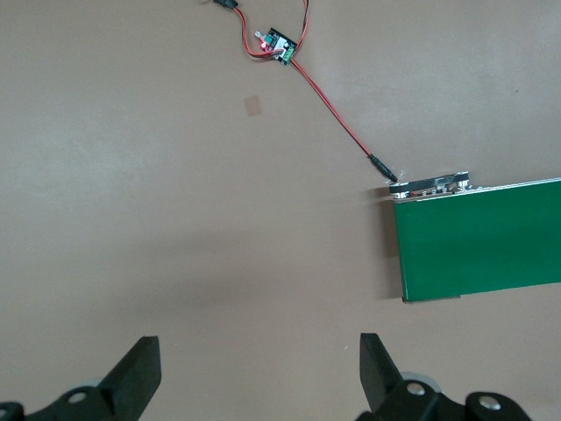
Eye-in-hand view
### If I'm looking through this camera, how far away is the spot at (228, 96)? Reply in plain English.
Looking through the camera, the spot at (228, 96) is about 54 cm away.

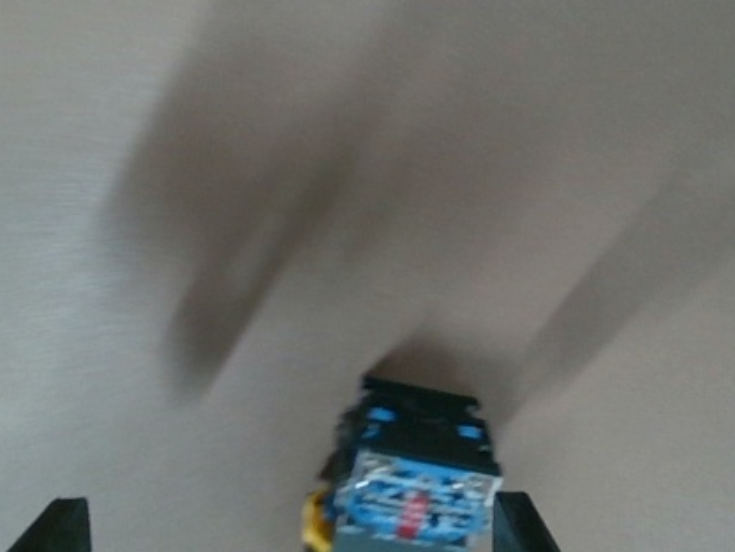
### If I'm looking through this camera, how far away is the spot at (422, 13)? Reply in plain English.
Looking through the camera, the spot at (422, 13) is about 13 cm away.

